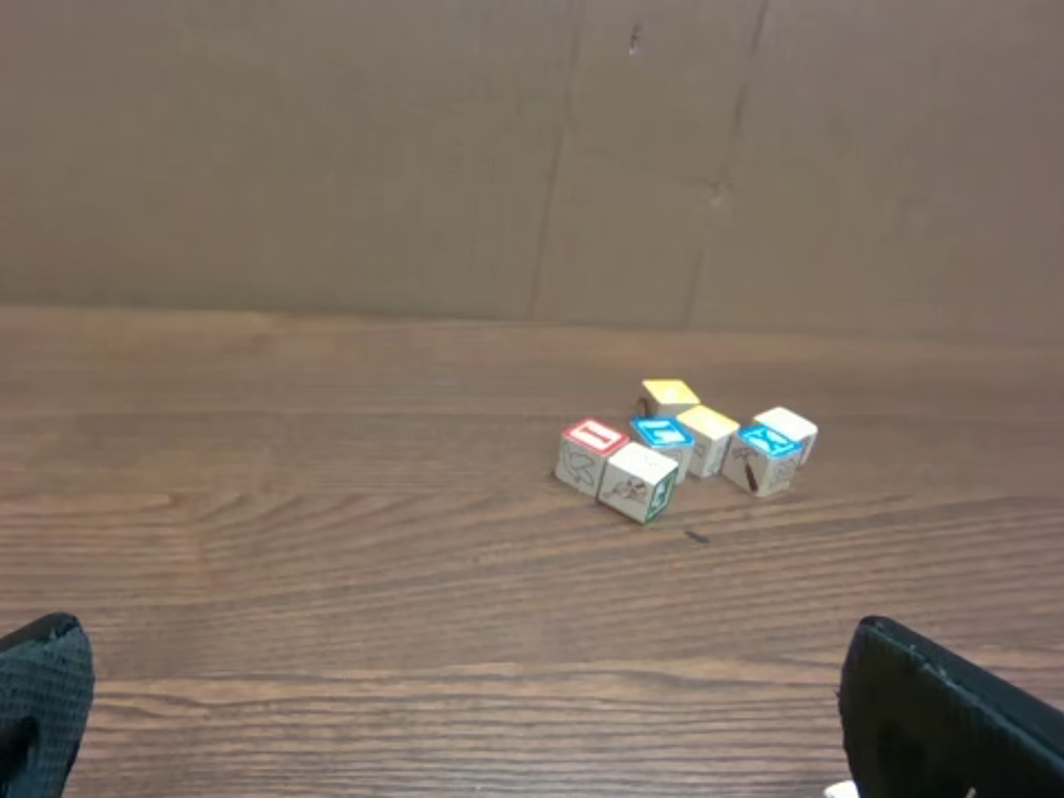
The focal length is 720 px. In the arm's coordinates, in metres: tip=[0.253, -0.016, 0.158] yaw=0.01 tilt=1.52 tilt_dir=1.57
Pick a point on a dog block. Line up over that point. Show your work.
Dog block: pixel (765, 453)
Spot straight below the gripper: below the image
Gap right in the image ≈ 0.200 m
Gap up in the image ≈ 0.289 m
Image right, in the arm's axes = (cos(yaw), sin(yaw)) = (cos(0.01), sin(0.01)) = (1.000, 0.010)
Image up, in the arm's axes = (-sin(yaw), cos(yaw)) = (-0.010, 1.000)
Move = gap right * image right + gap up * image up = 0.200 * (1.000, 0.010) + 0.289 * (-0.010, 1.000) = (0.197, 0.291) m
New position = tip + move = (0.253, -0.016) + (0.197, 0.291) = (0.450, 0.275) m
Length of the move = sqrt(0.197^2 + 0.291^2) = 0.351 m
Already lined up (within 0.02 m)? 0.351 >= 0.02, so no
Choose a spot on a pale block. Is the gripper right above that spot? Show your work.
Pale block: pixel (637, 486)
Spot straight below the gripper: below the image
Gap right in the image ≈ 0.116 m
Gap up in the image ≈ 0.255 m
Image right, in the arm's axes = (cos(yaw), sin(yaw)) = (cos(0.01), sin(0.01)) = (1.000, 0.010)
Image up, in the arm's axes = (-sin(yaw), cos(yaw)) = (-0.010, 1.000)
Move = gap right * image right + gap up * image up = 0.116 * (1.000, 0.010) + 0.255 * (-0.010, 1.000) = (0.113, 0.256) m
New position = tip + move = (0.253, -0.016) + (0.113, 0.256) = (0.366, 0.240) m
Length of the move = sqrt(0.113^2 + 0.256^2) = 0.280 m
Lined up (within 0.02 m)? 0.280 >= 0.02, so no
